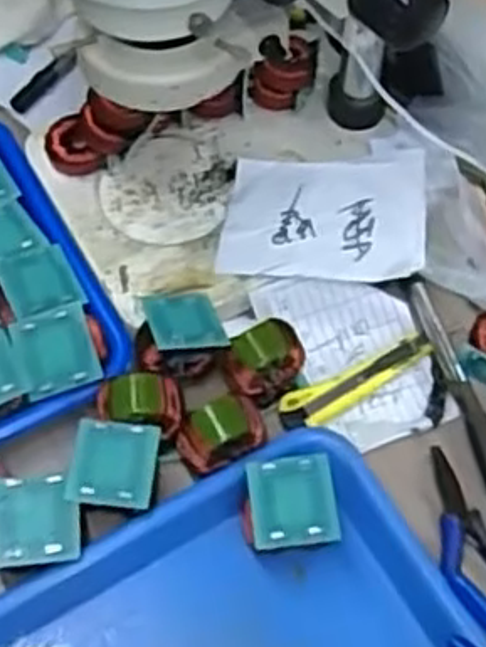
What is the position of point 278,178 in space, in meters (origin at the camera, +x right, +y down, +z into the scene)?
(0.024, -0.101, 0.677)

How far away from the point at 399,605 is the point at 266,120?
348mm

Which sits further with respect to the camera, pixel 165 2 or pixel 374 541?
pixel 374 541

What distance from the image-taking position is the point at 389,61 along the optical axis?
72.2 cm

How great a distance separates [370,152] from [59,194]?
0.22m

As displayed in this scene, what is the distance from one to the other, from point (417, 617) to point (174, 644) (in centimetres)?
13.1

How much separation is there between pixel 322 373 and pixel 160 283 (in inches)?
4.69

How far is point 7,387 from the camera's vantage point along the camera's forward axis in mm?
585

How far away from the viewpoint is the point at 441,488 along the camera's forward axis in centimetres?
60.3

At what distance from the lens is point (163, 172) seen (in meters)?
0.69

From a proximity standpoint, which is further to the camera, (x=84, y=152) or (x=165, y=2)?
(x=84, y=152)

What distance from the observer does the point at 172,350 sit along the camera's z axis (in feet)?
1.94

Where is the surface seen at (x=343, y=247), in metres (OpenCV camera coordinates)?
(0.066, -0.050, 0.641)

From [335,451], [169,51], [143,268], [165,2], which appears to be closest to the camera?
[165,2]

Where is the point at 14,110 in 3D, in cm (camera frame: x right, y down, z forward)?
(-17.6, -16.4, 74.9)

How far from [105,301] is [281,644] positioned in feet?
0.74

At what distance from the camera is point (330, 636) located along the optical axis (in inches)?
21.85

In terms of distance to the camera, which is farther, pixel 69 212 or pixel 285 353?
pixel 69 212

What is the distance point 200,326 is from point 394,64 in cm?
27.1

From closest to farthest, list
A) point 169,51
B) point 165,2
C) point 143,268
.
point 165,2 < point 169,51 < point 143,268

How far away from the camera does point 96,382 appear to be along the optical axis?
589mm

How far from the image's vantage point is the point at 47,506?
1.794 ft

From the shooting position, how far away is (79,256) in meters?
0.64
